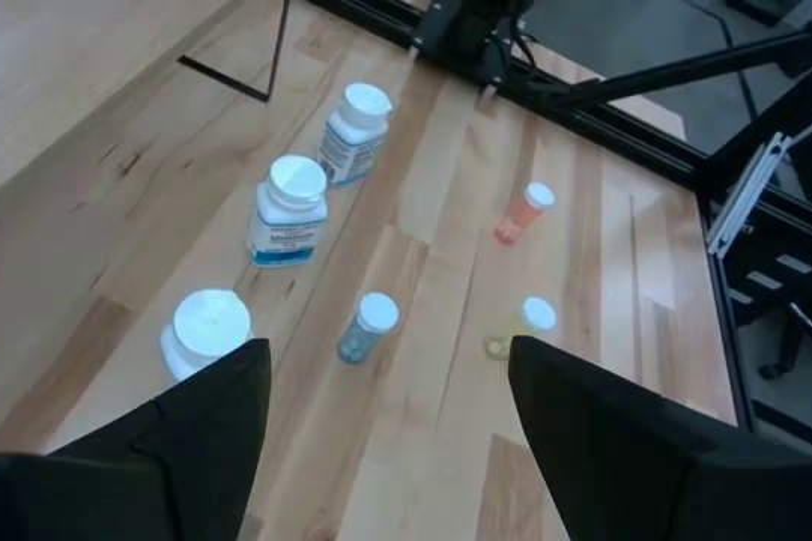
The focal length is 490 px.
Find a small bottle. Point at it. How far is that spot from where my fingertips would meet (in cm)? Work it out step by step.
Where the fingertips would meet: pixel (390, 361), depth ≈ 11.0 cm
Small bottle: pixel (289, 217), depth ≈ 33.3 cm
Ahead = object depth - fingertip depth = 33.3 - 11.0 = 22.3 cm
Right of the fingertips ≈ -4.8 cm
Down from the fingertips ≈ -5.9 cm
Total distance = √(ahead² + right² + down²) = √(22.3² + (-4.8)² + (-5.9)²) = 23.6 cm
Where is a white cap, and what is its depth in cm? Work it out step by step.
Pixel: (376, 305)
Opposite edges: (358, 312), (397, 312)
Size in pixels = 397 - 358 = 39 px
True size ≈ 2.6 cm
Depth = focal length × true size / size in pixels = 490 × 2.6 / 39 = 32.7 cm
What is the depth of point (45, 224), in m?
0.348
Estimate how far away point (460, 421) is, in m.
0.359
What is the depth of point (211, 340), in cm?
24.9
